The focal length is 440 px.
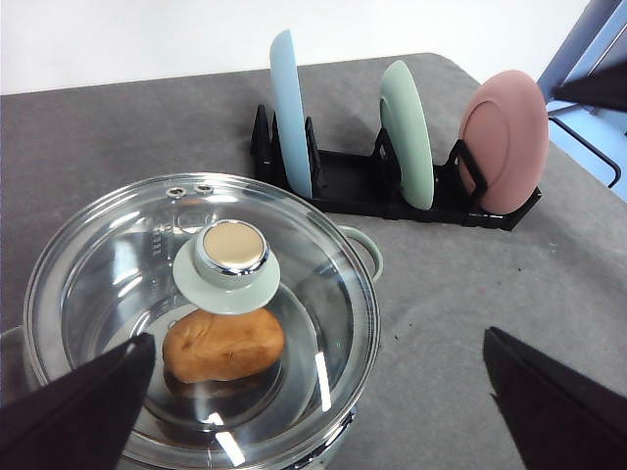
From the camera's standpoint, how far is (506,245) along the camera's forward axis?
26.62 inches

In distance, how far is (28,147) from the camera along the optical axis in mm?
544

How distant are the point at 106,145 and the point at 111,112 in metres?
0.073

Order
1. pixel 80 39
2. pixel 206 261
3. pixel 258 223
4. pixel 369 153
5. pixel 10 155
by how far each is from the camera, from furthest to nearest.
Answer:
pixel 369 153 → pixel 80 39 → pixel 10 155 → pixel 258 223 → pixel 206 261

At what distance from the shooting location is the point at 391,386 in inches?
18.43

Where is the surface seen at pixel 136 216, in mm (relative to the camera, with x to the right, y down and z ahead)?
(-150, -14, 354)

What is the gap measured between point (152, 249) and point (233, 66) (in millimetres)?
514

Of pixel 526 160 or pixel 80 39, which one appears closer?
pixel 526 160

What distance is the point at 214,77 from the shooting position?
757mm

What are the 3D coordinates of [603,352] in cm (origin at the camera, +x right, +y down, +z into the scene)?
(36.3, 15.5, 58.4)

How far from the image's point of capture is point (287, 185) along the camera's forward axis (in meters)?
0.554

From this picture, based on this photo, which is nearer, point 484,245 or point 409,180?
point 409,180

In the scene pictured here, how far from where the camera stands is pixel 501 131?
58.9cm

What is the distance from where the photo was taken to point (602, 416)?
0.082 meters

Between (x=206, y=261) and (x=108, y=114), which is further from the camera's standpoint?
(x=108, y=114)

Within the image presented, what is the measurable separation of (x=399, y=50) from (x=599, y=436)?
3.432 feet

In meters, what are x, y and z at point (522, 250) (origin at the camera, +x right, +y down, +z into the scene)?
(0.298, 0.024, 0.679)

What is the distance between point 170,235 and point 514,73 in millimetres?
487

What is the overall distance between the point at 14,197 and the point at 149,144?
174 millimetres

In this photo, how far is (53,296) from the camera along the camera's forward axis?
0.296 metres

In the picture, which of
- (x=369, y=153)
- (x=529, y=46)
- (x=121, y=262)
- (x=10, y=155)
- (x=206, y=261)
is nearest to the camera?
(x=206, y=261)

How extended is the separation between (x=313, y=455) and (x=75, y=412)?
0.229 m

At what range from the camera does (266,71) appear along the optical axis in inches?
32.21
